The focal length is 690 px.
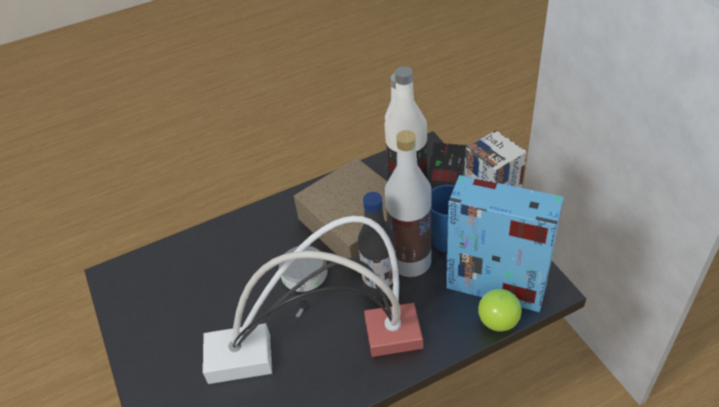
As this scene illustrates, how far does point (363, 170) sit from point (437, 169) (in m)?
0.145

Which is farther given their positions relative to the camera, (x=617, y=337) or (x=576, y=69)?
(x=617, y=337)

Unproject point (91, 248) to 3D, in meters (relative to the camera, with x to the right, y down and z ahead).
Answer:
(-0.858, 0.146, 2.213)

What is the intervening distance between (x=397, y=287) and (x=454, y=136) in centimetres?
143.9

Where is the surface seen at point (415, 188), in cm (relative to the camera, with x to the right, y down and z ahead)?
(8.8, -2.4, 109.7)

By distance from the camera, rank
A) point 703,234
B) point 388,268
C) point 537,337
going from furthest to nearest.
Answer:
point 537,337 > point 703,234 > point 388,268

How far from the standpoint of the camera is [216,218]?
54.26 inches

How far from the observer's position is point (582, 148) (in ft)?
4.988

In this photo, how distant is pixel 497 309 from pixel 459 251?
4.35 inches

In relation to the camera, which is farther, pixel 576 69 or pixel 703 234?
pixel 576 69

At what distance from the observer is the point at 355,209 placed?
4.180 ft

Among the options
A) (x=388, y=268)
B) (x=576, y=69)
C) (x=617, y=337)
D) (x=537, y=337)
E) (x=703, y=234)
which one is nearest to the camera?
(x=388, y=268)

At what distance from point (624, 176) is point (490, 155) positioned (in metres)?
0.417

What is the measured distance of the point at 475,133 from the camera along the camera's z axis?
2.452m

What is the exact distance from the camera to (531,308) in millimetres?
1169

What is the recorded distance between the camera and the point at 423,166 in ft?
4.236

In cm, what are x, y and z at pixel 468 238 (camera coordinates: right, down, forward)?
(17.4, 5.6, 110.2)

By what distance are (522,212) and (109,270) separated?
77.6 cm

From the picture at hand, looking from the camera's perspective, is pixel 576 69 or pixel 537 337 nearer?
pixel 576 69

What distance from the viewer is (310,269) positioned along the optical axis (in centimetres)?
122.6

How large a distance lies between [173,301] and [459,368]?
0.521 meters

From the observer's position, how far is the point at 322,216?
4.158 feet

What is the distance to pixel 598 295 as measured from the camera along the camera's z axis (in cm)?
169.4
